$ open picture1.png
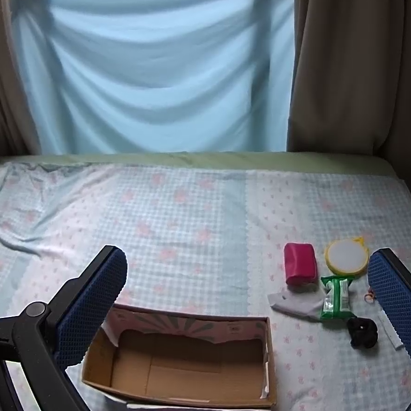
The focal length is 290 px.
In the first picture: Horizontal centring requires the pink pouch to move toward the left.
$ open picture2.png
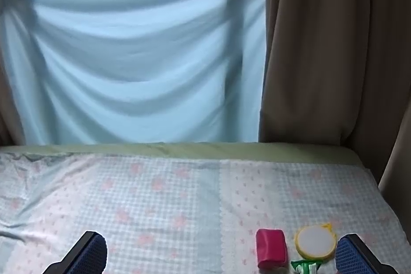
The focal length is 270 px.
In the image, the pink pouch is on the right.
